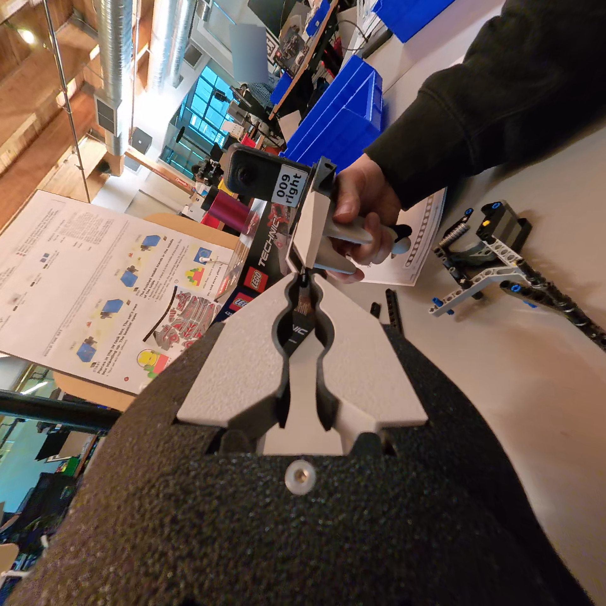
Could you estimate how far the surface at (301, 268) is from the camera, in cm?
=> 16.1 cm
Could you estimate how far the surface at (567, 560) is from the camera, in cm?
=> 13.0 cm
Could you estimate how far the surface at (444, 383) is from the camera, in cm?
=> 7.4 cm
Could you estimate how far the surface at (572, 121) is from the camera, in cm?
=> 20.5 cm
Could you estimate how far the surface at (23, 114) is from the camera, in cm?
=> 324.2 cm
